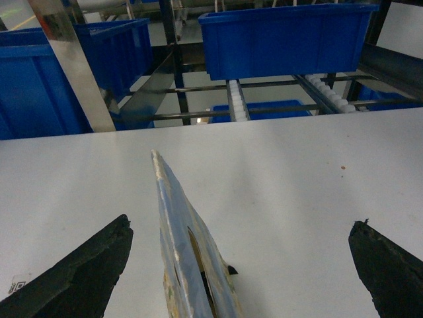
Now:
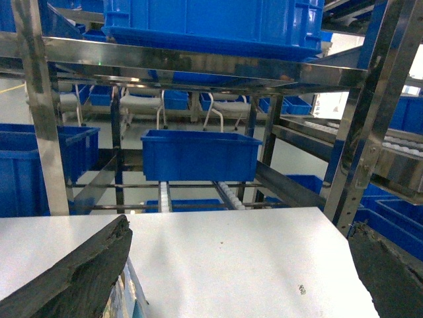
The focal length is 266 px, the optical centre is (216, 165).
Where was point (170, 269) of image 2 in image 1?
[263, 212]
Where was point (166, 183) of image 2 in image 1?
[237, 81]
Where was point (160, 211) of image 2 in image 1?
[233, 118]
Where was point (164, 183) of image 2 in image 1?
[234, 81]
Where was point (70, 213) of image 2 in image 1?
[117, 129]
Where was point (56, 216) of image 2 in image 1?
[100, 134]
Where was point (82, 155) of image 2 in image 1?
[131, 54]
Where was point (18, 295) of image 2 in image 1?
on the gripper
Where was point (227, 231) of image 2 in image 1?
[346, 148]
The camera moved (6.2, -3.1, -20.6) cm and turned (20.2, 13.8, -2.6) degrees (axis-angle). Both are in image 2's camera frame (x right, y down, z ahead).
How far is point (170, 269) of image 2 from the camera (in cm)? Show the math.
Same point in image 1: (263, 212)
Lens distortion: small
Corrected for the turn = (263, 212) rotated by (-20.2, -13.8, 2.6) degrees = (195, 320)
Disparity in y = 320 - 269 = 51 px
Pixels from centre = 320 - 165 = 155 px
Depth = (focal length * move down - pixels from centre * move ahead) / disparity = (266 * (-3.1) - 155 * (-20.6)) / 51 = (-824.6 - (-3193)) / 51 = 2368.4 / 51 = 46.4 cm
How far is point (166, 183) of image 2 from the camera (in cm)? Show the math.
Same point in image 1: (237, 81)
Lens distortion: small
Corrected for the turn = (237, 81) rotated by (-20.2, -13.8, 2.6) degrees = (174, 177)
Disparity in x = 174 - 166 = 8 px, too small to triangulate
Depth by eye ~ 104.1 cm
